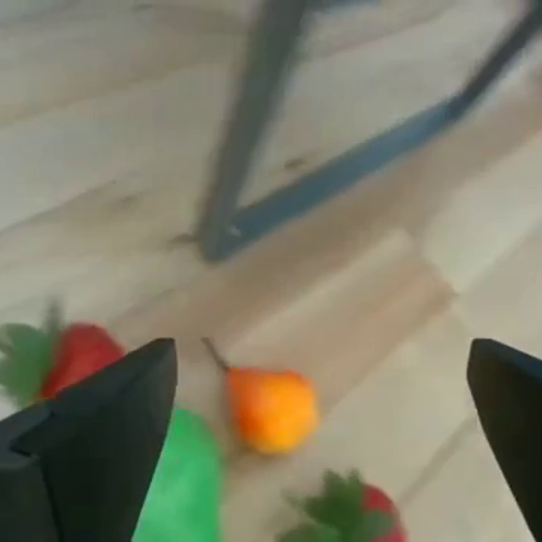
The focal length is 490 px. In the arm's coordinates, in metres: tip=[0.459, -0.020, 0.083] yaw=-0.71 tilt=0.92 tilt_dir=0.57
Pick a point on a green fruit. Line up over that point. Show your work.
Green fruit: pixel (182, 503)
Where the gripper would land: (250, 424)
Gap right in the image ≈ -0.019 m
Gap up in the image ≈ -0.024 m
Image right, in the arm's axes = (cos(yaw), sin(yaw)) = (cos(-0.71), sin(-0.71)) = (0.758, -0.652)
Image up, in the arm's axes = (-sin(yaw), cos(yaw)) = (0.652, 0.758)
Move = gap right × image right + gap up × image up = -0.019 × (0.758, -0.652) + (-0.024) × (0.652, 0.758) = (-0.030, -0.006) m
New position = tip + move = (0.459, -0.020) + (-0.030, -0.006) = (0.429, -0.026) m
Length of the move = √((-0.030)² + (-0.006)²) = 0.031 m
Lined up to begin with (within 0.02 m)? 0.031 ≥ 0.02, so no
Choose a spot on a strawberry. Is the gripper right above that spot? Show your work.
Strawberry: pixel (353, 514)
Where the gripper would land: (250, 424)
Gap right in the image ≈ 0.035 m
Gap up in the image ≈ -0.027 m
Image right, in the arm's axes = (cos(yaw), sin(yaw)) = (cos(-0.71), sin(-0.71)) = (0.758, -0.652)
Image up, in the arm's axes = (-sin(yaw), cos(yaw)) = (0.652, 0.758)
Move = gap right × image right + gap up × image up = 0.035 × (0.758, -0.652) + (-0.027) × (0.652, 0.758) = (0.009, -0.043) m
New position = tip + move = (0.459, -0.020) + (0.009, -0.043) = (0.468, -0.063) m
Length of the move = √(0.009² + (-0.043)²) = 0.044 m
Lined up (within 0.02 m)? 0.044 ≥ 0.02, so no
